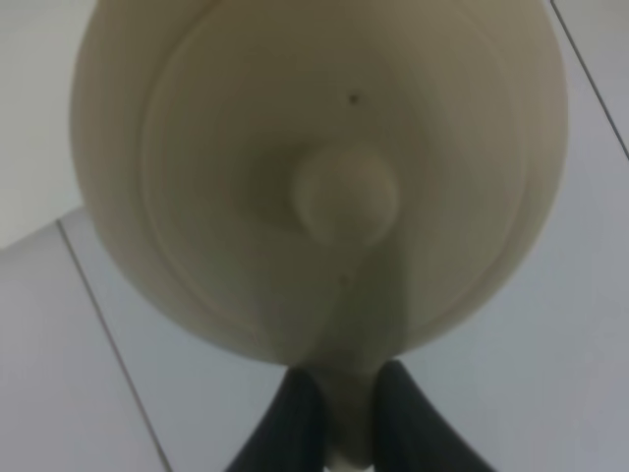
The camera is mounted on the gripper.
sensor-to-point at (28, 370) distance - 45.1 centimetres
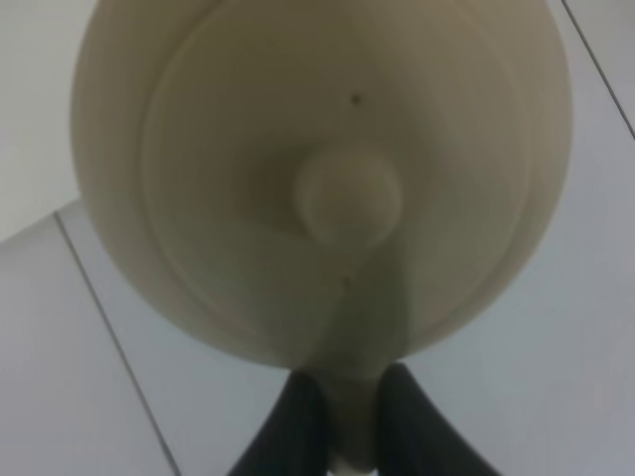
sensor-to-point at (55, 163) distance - 35.6 centimetres
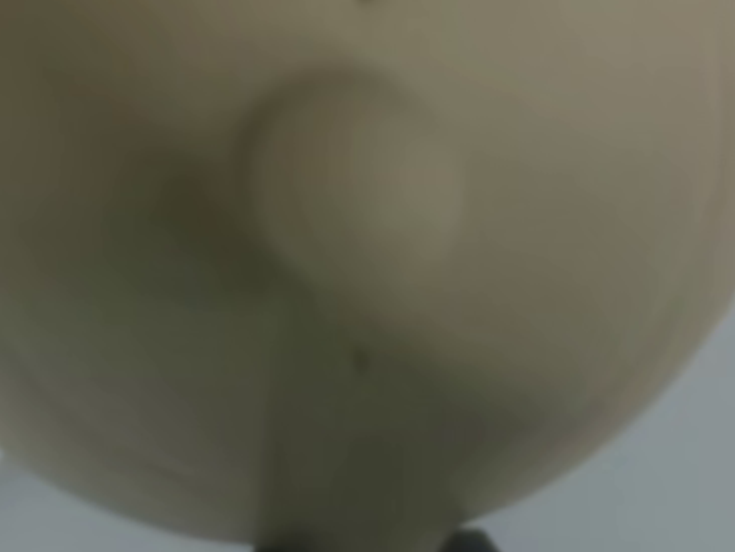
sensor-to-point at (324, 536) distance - 10.3 centimetres
